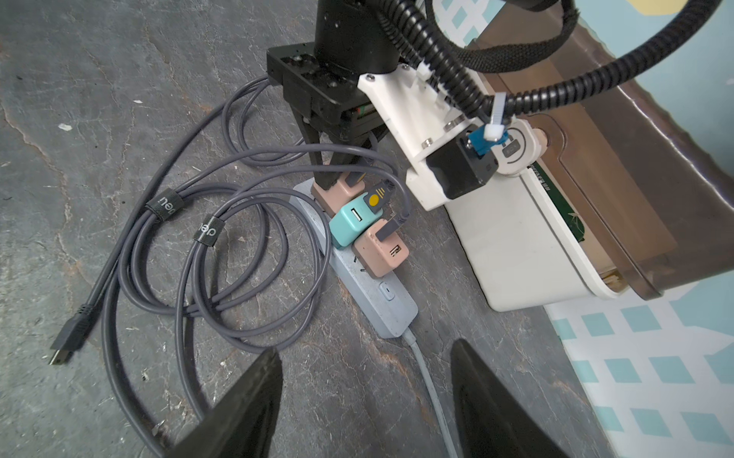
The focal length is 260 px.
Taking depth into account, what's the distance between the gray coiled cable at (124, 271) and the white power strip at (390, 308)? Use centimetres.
21.9

